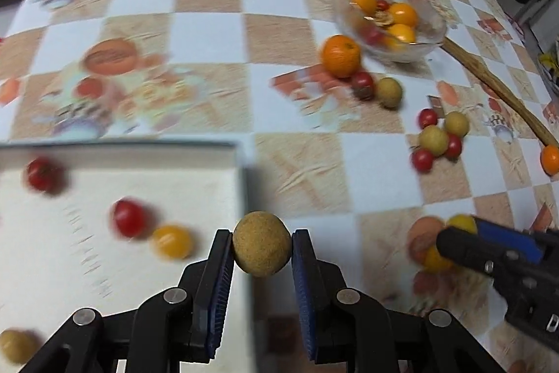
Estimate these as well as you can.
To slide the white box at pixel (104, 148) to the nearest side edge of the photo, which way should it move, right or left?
left
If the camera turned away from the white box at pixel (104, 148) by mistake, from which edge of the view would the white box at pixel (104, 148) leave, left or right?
left
